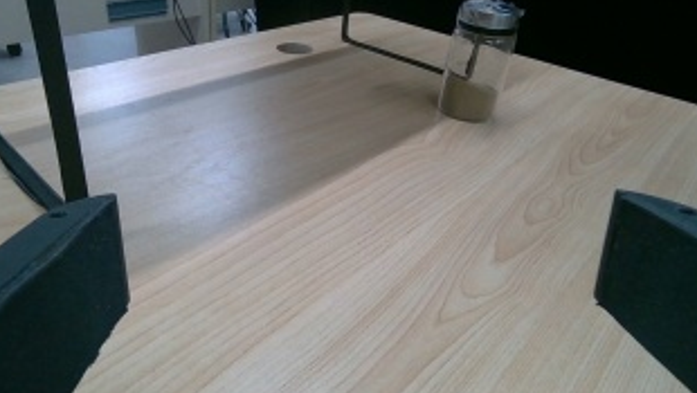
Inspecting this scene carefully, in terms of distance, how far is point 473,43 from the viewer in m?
0.481

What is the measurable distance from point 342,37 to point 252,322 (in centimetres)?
56.4

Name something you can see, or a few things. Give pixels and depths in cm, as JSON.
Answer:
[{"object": "small jar", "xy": [477, 64], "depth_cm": 49.0}]

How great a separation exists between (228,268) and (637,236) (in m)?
0.246

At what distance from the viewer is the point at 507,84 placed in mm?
634

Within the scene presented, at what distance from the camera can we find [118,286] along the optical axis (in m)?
0.086

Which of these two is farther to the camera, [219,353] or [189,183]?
[189,183]

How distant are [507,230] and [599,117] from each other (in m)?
0.286

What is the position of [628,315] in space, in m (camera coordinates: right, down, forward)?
(0.053, 0.023, 0.099)

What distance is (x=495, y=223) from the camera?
0.374 meters

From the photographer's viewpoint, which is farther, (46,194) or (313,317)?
(46,194)

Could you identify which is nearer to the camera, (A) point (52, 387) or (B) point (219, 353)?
(A) point (52, 387)

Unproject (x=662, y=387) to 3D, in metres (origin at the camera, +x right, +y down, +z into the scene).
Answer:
(0.160, 0.098, 0.266)

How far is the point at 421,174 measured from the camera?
42.4 cm

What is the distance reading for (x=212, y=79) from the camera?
55.6 centimetres

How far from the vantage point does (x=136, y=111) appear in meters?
0.467

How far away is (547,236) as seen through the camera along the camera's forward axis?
14.44 inches

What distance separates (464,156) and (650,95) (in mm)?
352
